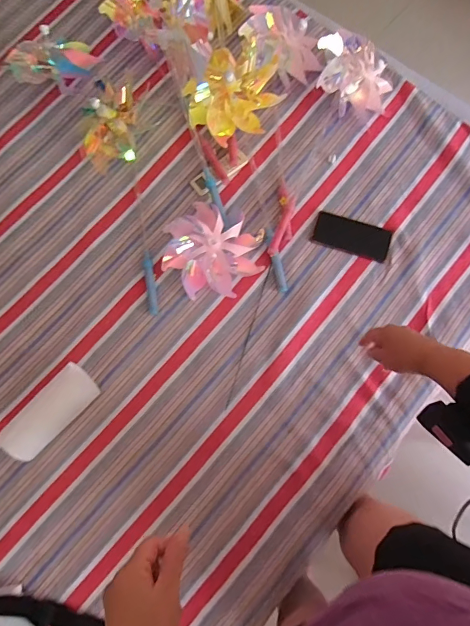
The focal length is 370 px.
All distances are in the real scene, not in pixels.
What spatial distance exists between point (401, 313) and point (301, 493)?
0.41 meters

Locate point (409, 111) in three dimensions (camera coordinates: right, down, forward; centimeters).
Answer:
(39.5, -45.5, 84.1)

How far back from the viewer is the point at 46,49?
0.83 metres

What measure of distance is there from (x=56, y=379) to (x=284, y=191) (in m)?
0.61

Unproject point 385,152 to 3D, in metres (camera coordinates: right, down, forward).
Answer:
(0.337, -0.359, 0.832)

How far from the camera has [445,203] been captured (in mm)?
810

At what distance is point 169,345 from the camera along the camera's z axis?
764 mm

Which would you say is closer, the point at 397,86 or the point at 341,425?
the point at 341,425

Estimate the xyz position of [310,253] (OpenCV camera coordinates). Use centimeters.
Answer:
(16.2, -12.8, 79.9)

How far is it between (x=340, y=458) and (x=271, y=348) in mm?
245

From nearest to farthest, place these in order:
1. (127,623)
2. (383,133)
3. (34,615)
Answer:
(127,623), (34,615), (383,133)

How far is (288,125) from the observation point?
0.85m

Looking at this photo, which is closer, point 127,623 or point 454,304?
point 127,623

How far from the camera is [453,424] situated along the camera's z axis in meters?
0.40

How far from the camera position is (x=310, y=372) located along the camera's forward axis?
2.448 feet

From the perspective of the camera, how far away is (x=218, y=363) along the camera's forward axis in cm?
74.9

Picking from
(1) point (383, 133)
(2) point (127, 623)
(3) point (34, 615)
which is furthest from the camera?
(1) point (383, 133)

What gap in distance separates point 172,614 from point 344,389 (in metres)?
0.50

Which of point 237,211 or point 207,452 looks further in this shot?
point 237,211

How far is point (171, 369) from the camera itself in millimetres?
756

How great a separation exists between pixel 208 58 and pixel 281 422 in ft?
2.52

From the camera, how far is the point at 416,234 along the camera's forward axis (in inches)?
31.41

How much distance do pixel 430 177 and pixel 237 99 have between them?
452mm
